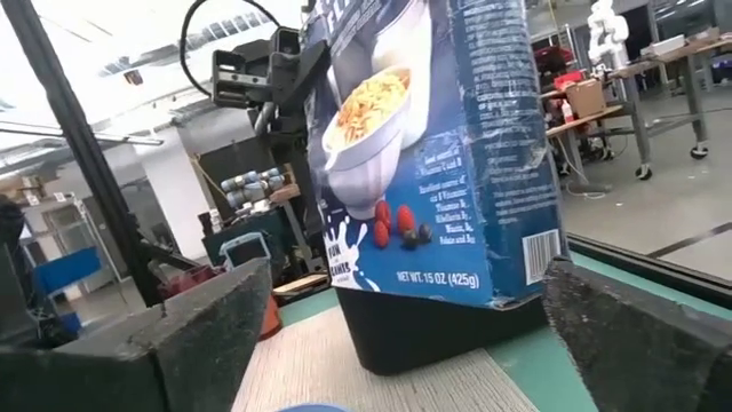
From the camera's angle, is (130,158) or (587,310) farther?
(130,158)

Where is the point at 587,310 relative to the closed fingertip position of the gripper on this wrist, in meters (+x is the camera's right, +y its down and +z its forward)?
(0.041, 0.005, -0.024)

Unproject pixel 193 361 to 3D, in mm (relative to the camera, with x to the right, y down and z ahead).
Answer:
(-32, 29, 69)

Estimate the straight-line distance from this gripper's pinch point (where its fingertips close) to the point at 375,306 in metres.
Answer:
0.303

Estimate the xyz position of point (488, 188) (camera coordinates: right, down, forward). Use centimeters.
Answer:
(6.1, -1.0, 18.5)

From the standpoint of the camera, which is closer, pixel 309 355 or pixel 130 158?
pixel 309 355

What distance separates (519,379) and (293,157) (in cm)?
37.6

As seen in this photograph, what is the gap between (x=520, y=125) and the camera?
0.182m

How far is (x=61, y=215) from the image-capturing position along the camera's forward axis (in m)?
3.787

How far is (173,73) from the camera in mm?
4187

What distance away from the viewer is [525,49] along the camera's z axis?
0.602 feet

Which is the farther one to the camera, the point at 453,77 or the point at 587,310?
the point at 453,77

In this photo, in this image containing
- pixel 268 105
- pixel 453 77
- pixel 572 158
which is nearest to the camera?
pixel 453 77

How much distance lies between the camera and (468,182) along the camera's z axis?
193 millimetres

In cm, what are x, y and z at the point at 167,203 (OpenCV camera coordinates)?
(-247.2, -6.3, 454.7)

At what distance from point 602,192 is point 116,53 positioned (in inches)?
191.06

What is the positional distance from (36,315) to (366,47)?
0.853 meters

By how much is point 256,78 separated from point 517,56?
0.934ft

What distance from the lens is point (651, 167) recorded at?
330.8 cm

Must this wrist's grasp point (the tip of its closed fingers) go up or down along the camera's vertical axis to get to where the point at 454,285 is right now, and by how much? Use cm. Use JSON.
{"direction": "down", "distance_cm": 2.6}

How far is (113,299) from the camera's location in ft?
13.675

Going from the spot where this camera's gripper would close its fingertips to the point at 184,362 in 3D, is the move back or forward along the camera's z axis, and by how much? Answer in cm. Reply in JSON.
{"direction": "back", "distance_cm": 4.3}

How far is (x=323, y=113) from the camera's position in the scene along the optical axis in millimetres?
339

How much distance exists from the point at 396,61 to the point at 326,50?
112 mm

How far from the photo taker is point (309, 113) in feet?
1.199

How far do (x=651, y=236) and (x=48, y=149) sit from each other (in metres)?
5.316

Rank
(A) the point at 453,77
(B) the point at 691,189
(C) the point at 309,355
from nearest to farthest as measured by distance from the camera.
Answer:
(A) the point at 453,77
(C) the point at 309,355
(B) the point at 691,189
